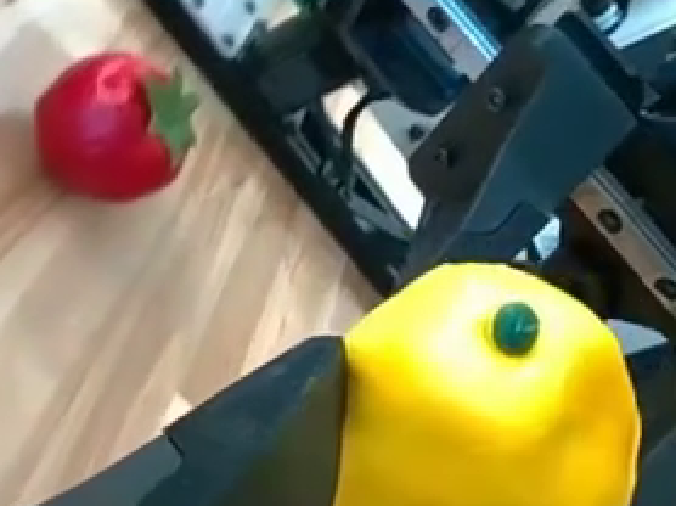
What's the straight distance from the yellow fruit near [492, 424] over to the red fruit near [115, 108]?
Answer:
300 mm
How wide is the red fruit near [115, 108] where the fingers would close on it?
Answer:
66 mm
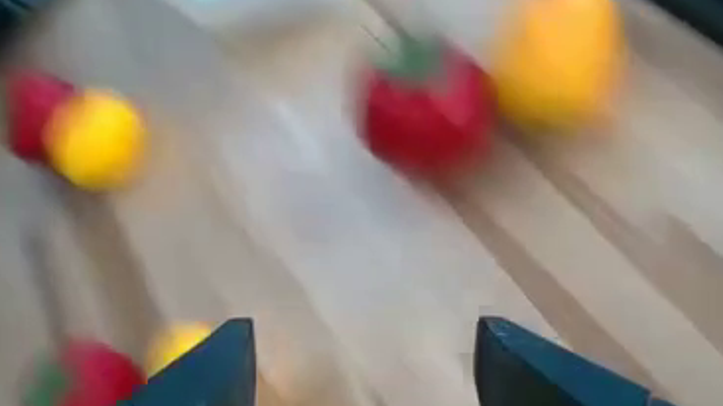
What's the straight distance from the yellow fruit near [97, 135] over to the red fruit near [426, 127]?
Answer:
248 mm
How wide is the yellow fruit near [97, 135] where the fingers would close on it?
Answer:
72 mm
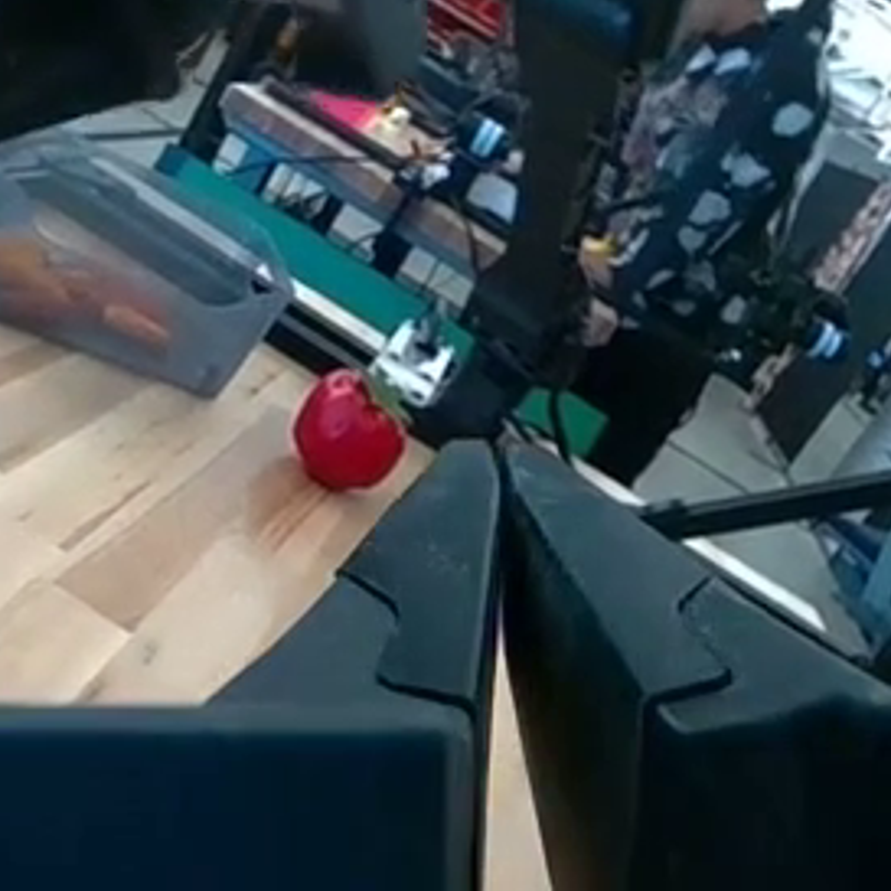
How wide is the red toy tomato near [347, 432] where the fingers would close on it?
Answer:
58 mm
